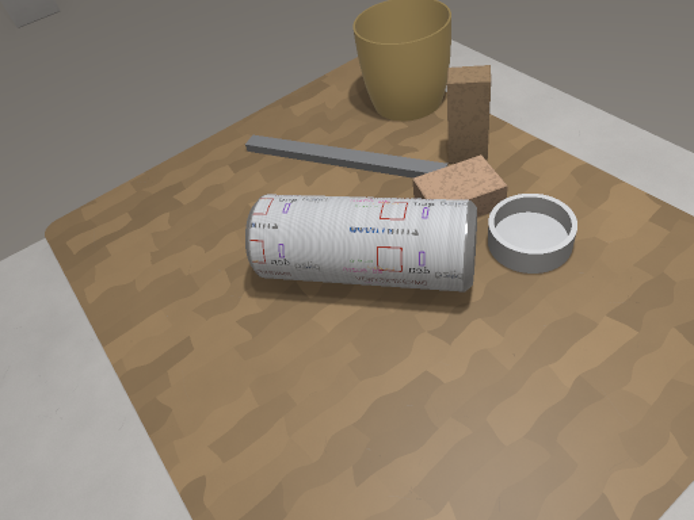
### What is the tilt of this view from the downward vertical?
42°

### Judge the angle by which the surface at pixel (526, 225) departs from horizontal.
0°

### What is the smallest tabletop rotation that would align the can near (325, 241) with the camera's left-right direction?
12°

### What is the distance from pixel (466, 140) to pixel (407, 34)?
13.2 cm

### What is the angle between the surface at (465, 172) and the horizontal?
0°

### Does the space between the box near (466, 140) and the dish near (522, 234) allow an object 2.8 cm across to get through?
yes

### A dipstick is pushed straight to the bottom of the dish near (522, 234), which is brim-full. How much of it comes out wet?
1.4 cm

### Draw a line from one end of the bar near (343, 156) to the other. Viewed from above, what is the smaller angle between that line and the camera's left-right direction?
24°

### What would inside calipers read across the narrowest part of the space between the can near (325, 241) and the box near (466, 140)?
7.8 cm

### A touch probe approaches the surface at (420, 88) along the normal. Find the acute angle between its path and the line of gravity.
83°

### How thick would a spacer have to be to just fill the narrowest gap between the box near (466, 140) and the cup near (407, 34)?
3.8 cm

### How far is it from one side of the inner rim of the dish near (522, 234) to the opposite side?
4.5 cm

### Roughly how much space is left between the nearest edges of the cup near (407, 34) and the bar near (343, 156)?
4.9 cm

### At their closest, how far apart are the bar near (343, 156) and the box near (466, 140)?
0.8 cm

